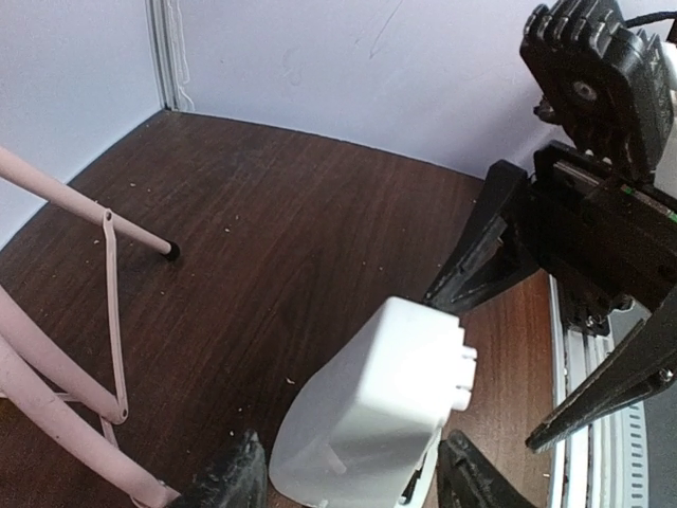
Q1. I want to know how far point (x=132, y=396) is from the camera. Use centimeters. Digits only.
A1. 25.8

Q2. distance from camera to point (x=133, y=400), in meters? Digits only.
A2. 0.256

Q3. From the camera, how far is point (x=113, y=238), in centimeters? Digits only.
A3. 21.3

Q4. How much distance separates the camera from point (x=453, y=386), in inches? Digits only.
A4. 3.7

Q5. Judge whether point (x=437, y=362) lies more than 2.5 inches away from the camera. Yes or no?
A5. Yes

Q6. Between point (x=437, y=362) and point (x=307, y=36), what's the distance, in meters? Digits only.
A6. 0.572

